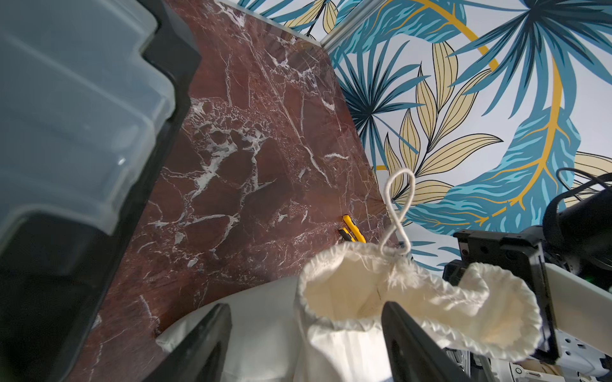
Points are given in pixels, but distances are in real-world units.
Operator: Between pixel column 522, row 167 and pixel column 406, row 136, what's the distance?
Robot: Approximately 29.8cm
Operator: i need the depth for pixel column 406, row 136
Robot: Approximately 70.0cm
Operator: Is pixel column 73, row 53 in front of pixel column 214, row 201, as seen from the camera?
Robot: Yes
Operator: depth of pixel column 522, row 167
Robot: Approximately 55.8cm
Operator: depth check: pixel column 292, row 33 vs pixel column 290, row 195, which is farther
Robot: Pixel column 292, row 33
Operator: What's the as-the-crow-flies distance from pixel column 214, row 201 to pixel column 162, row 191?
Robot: Approximately 6.2cm
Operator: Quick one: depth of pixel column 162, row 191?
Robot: Approximately 25.2cm
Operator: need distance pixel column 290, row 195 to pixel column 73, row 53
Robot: Approximately 34.0cm
